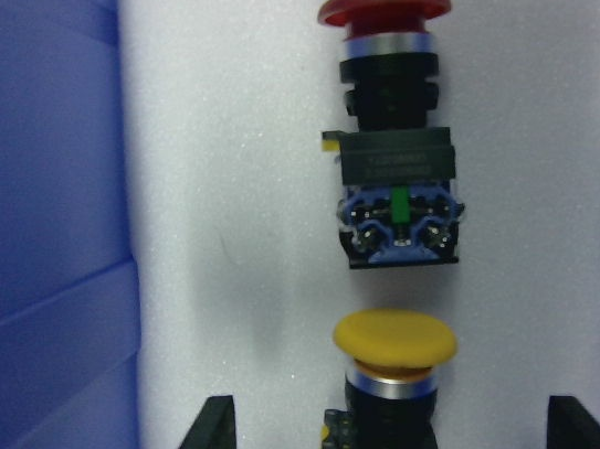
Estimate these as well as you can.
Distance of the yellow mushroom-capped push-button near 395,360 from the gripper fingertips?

About 1.9 centimetres straight-line.

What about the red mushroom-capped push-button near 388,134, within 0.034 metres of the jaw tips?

no

